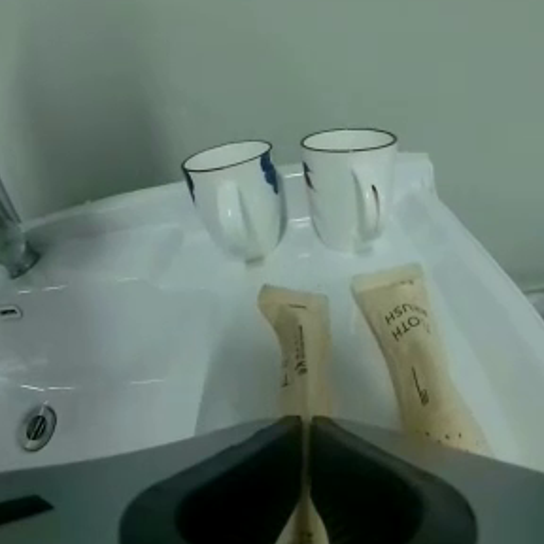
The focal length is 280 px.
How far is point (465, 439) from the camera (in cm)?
11.6
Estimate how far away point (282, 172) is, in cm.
29.1
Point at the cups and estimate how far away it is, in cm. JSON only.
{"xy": [352, 184], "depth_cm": 20.2}
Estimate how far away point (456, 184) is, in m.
0.448
